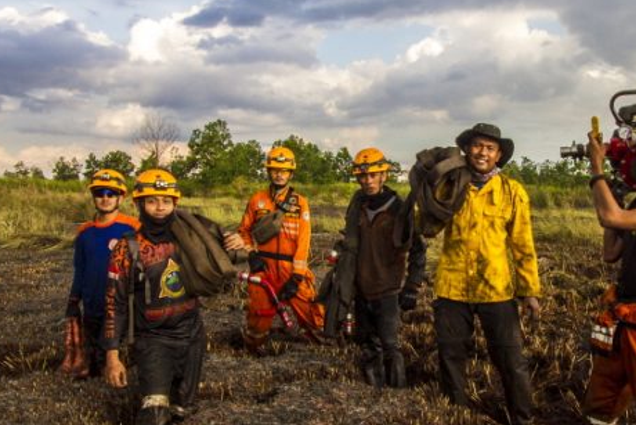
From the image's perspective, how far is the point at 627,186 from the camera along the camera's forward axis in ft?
12.1

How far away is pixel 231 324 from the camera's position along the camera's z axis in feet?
26.7

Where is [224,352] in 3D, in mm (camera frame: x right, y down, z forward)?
(-861, 1363, 6696)

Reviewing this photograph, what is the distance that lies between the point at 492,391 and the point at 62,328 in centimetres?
502

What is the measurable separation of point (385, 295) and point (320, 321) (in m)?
1.54

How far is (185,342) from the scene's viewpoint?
499cm

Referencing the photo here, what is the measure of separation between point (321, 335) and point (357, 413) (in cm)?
233

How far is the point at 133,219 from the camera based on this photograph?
22.0ft

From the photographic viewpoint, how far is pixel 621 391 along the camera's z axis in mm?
3678

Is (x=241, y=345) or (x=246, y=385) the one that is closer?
(x=246, y=385)

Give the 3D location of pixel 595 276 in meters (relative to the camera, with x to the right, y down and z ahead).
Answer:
(4.24, 0.96, 9.72)

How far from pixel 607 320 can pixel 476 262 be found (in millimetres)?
1110

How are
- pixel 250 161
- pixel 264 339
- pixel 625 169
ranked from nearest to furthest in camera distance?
pixel 625 169 < pixel 264 339 < pixel 250 161

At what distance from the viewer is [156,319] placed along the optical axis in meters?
4.93

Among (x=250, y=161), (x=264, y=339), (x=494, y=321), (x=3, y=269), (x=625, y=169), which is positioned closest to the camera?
(x=625, y=169)

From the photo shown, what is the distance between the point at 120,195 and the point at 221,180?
34.2 meters

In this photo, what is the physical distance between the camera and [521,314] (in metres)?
7.52

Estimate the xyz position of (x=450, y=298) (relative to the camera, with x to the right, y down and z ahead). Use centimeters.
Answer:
(94, 61, 465)

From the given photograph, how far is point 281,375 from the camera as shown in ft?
18.9

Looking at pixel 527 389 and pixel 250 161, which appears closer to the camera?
pixel 527 389

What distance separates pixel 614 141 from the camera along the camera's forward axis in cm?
380

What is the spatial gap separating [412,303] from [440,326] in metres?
1.08
